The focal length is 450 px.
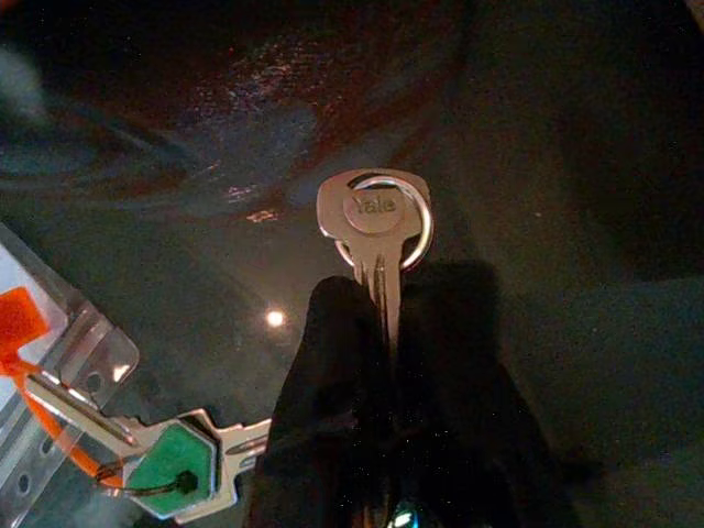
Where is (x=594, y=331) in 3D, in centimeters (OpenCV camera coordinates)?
(5.9, 1.8, 10.7)

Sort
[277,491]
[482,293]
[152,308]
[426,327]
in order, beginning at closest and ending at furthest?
[277,491] < [426,327] < [482,293] < [152,308]

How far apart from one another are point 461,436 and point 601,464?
70 millimetres

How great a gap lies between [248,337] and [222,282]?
1.7 centimetres

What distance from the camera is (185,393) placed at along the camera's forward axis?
0.122 meters

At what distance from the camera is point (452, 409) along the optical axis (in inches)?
2.40

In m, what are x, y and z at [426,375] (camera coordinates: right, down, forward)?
(0.011, 0.018, 0.068)

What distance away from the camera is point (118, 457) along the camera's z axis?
4.59 inches

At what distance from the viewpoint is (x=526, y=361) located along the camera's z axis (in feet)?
0.348

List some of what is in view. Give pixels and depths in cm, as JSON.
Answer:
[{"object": "separate Yale key", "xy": [374, 237], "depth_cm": 10.1}, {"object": "green-capped key", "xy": [165, 470], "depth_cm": 11.3}]

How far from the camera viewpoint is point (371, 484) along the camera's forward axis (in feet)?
0.218

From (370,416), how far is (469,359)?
18 mm

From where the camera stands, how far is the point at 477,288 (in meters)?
0.103

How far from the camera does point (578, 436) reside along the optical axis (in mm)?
106

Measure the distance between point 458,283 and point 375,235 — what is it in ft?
0.071

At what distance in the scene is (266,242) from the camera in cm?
11.3

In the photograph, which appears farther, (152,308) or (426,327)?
(152,308)

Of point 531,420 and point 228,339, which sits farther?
point 228,339
